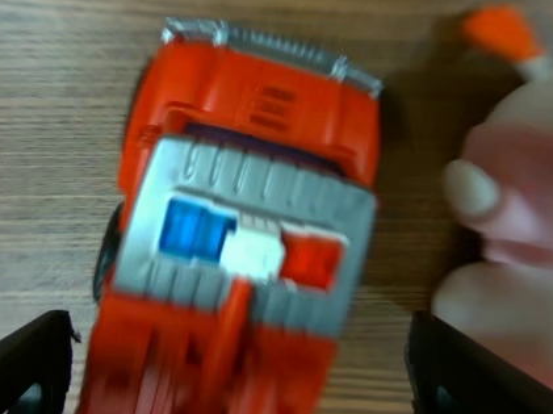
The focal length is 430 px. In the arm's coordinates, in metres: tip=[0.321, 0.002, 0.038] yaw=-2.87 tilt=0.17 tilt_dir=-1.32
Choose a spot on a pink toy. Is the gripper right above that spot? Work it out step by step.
Pink toy: pixel (552, 180)
Going straight down, the gripper lands at: (238, 332)
Gap right in the picture ≈ 0.073 m
Gap up in the picture ≈ 0.032 m
Picture right, in the arm's axes = (cos(yaw), sin(yaw)) = (cos(-2.87), sin(-2.87)) = (-0.963, -0.268)
Picture up, in the arm's axes = (-sin(yaw), cos(yaw)) = (0.268, -0.963)
Move = gap right × picture right + gap up × picture up = 0.073 × (-0.963, -0.268) + 0.032 × (0.268, -0.963) = (-0.062, -0.050) m
New position = tip + move = (0.321, 0.002) + (-0.062, -0.050) = (0.259, -0.048) m
Length of the move = √((-0.062)² + (-0.050)²) = 0.080 m
Lined up (within 0.02 m)? 0.080 ≥ 0.02, so no
